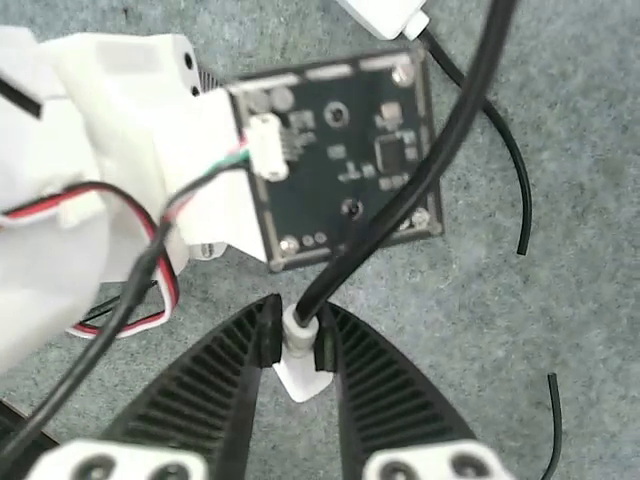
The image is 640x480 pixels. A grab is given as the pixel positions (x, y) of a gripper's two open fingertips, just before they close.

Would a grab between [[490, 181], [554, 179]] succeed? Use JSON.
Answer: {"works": false, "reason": "slips"}

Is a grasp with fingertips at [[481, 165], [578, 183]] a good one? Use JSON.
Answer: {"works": false, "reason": "slips"}

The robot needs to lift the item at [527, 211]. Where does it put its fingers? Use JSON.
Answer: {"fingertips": [[471, 238], [567, 241]]}

